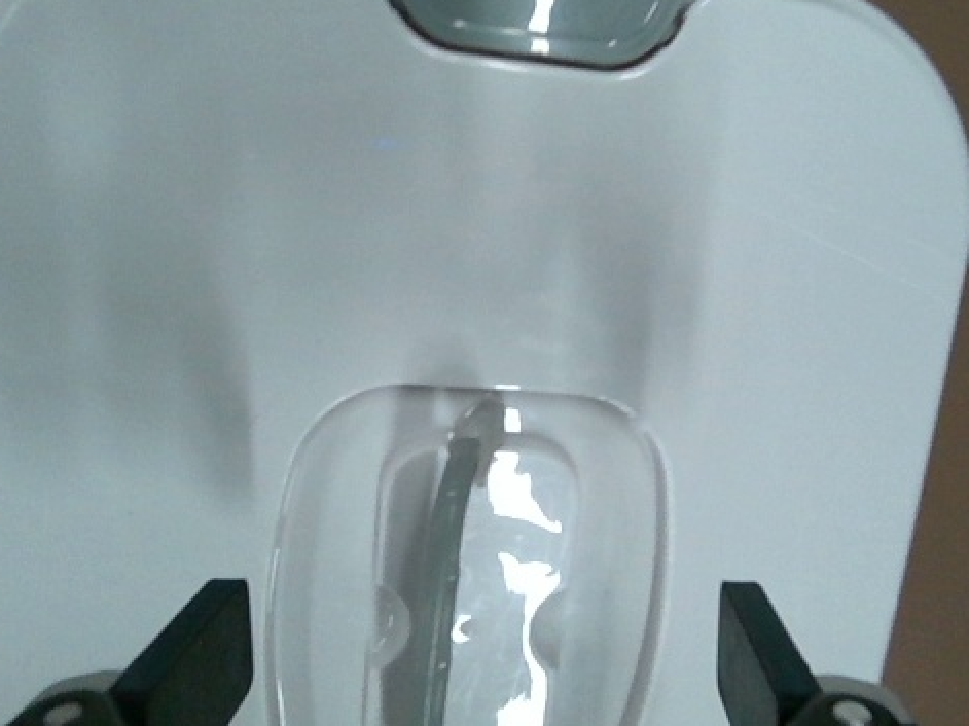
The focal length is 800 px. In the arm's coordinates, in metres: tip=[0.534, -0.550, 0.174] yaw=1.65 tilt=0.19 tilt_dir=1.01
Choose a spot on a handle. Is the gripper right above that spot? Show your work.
Handle: at (441, 591)
Going straight down, the gripper lands at: (468, 522)
Error right in the image ≈ -0.007 m
Error up in the image ≈ -0.018 m
Image right, in the arm's axes = (cos(yaw), sin(yaw)) = (cos(1.65), sin(1.65)) = (-0.079, 0.997)
Image up, in the arm's axes = (-sin(yaw), cos(yaw)) = (-0.997, -0.079)
Move = error right · image right + error up · image up = -0.007 · (-0.079, 0.997) + (-0.018) · (-0.997, -0.079) = (0.018, -0.006) m
Target = tip + move = (0.534, -0.550) + (0.018, -0.006) = (0.552, -0.556) m
Length of the move = √(0.018² + (-0.006)²) = 0.019 m
Lined up (within 0.02 m)? 0.019 < 0.02, so yes
